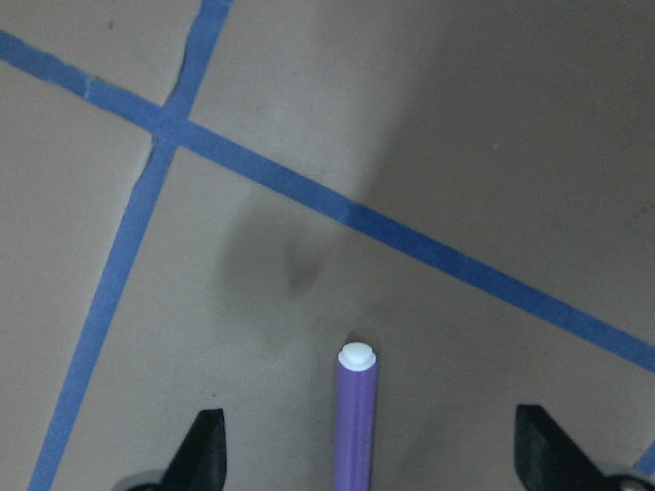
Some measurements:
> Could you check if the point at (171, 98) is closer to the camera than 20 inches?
Yep
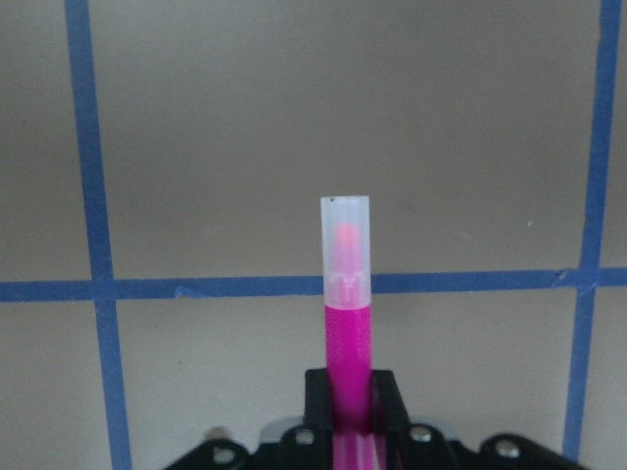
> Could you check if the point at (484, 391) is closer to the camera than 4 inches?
Nope
